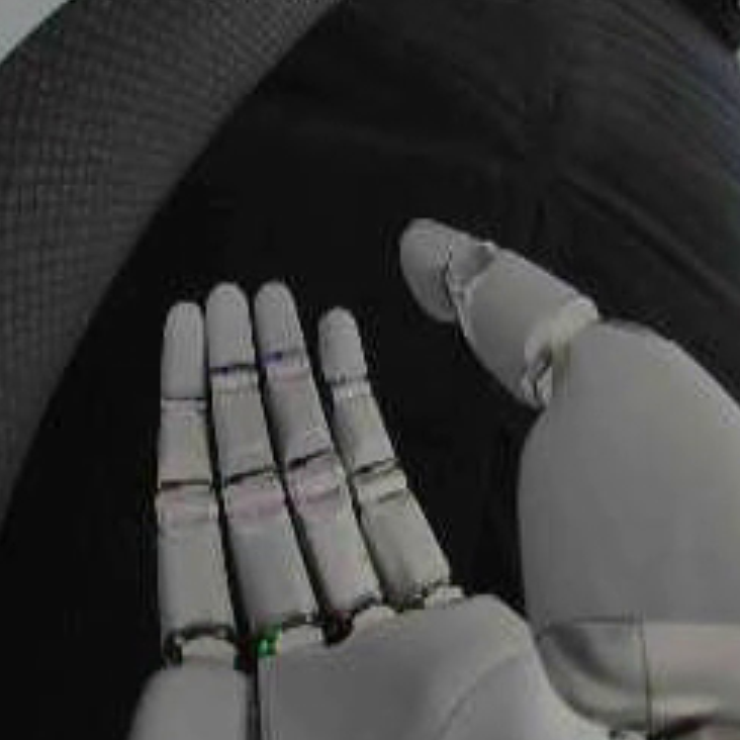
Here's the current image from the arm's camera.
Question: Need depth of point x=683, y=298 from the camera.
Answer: 870 mm.

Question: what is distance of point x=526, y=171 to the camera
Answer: 895 mm.

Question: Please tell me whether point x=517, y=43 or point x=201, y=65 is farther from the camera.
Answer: Point x=517, y=43.

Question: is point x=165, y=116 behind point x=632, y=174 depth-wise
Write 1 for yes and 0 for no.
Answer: 0

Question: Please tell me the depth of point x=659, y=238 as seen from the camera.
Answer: 925 mm.

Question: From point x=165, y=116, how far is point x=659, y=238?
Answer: 1173 mm.

